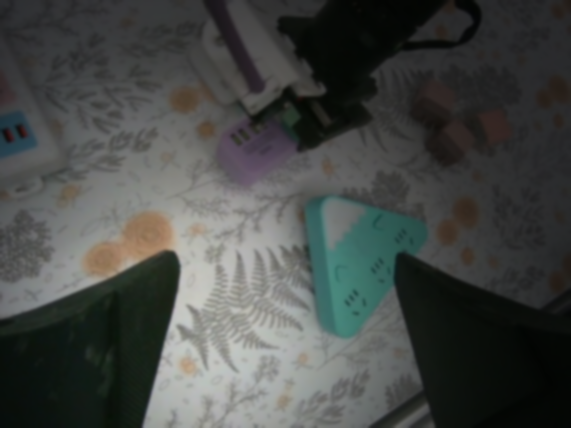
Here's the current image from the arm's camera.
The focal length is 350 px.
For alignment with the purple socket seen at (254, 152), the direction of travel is left.
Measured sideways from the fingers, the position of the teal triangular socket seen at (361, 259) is 74mm right.
